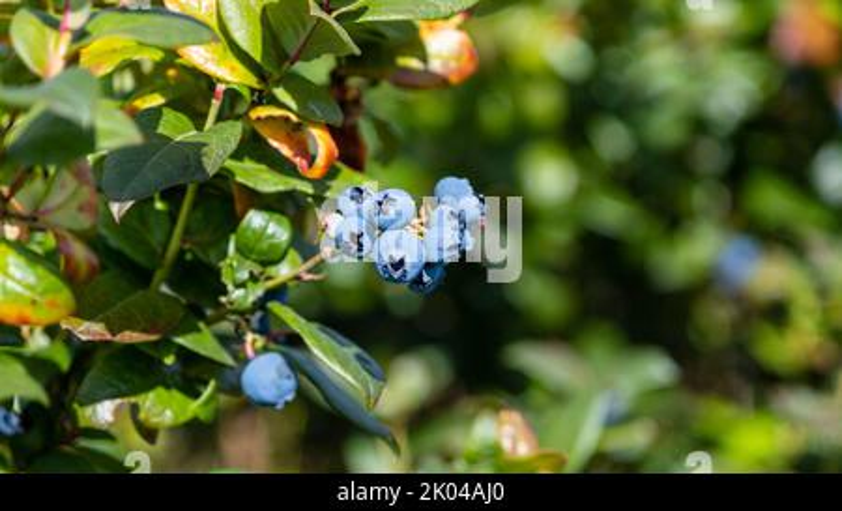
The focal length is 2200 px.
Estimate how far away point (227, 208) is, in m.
0.566
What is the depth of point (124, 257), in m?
0.571
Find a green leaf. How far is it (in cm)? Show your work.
Pixel: (292, 178)
Endpoints: (225, 167), (369, 182)
Span in pixels = √((369 − 225)² + (182 − 167)²) = 145 px
True span ≈ 3.5 cm
Distance = focal length × true span / span in pixels = 2200 × 3.5 / 145 = 53.1 cm
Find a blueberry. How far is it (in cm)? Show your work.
Pixel: (268, 380)
Endpoints: (246, 365), (292, 397)
Span in pixels = √((292 − 246)² + (397 − 365)²) = 56 px
True span ≈ 1.4 cm
Distance = focal length × true span / span in pixels = 2200 × 1.4 / 56 = 55.0 cm
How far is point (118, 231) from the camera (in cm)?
56.0
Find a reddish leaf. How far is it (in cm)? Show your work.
Pixel: (296, 139)
Endpoints: (253, 109), (332, 165)
Span in pixels = √((332 − 253)² + (165 − 109)²) = 97 px
True span ≈ 2.3 cm
Distance = focal length × true span / span in pixels = 2200 × 2.3 / 97 = 52.2 cm
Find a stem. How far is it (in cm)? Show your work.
Pixel: (186, 204)
Endpoints: (156, 289), (221, 85)
Span in pixels = √((221 − 156)² + (289 − 85)²) = 214 px
True span ≈ 5.4 cm
Distance = focal length × true span / span in pixels = 2200 × 5.4 / 214 = 55.5 cm
